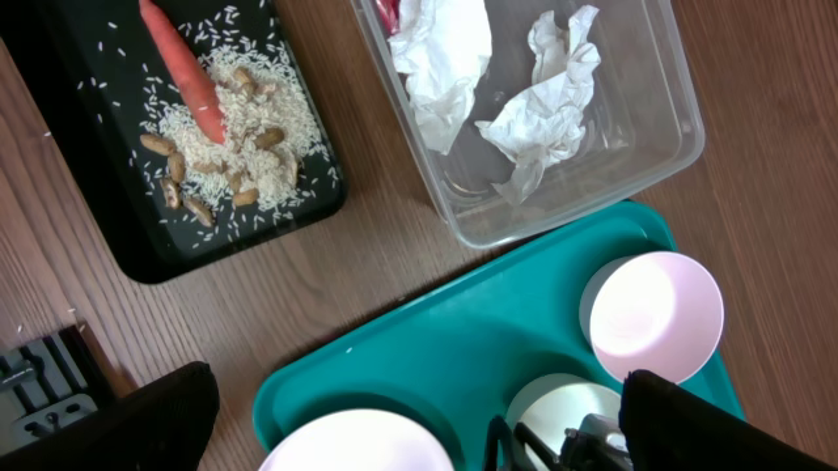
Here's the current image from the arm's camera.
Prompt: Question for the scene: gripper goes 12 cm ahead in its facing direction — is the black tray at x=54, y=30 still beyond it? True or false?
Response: true

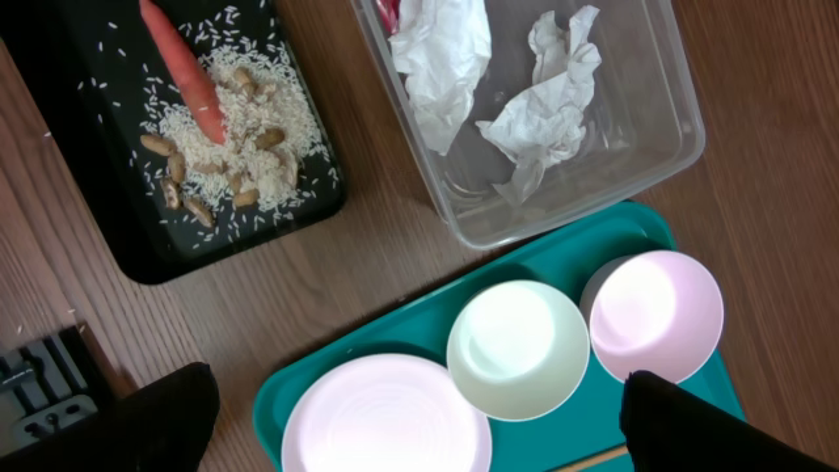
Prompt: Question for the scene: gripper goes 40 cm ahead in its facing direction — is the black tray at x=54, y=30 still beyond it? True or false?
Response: false

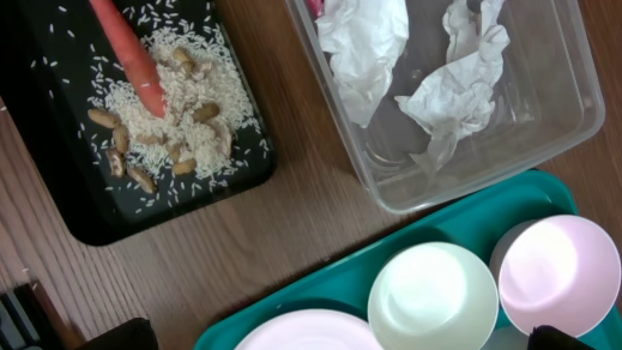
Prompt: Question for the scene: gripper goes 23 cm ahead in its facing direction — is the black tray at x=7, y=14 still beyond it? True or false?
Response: true

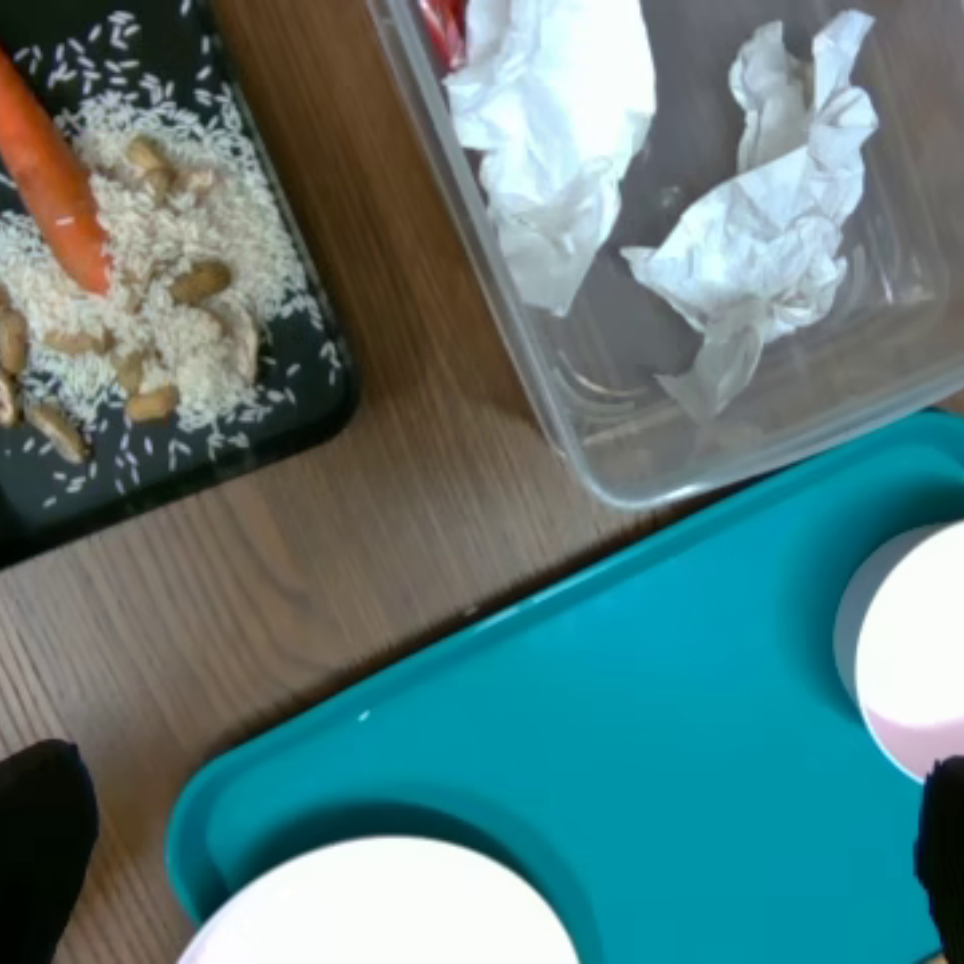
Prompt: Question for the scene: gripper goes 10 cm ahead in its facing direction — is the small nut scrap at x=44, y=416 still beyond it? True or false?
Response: true

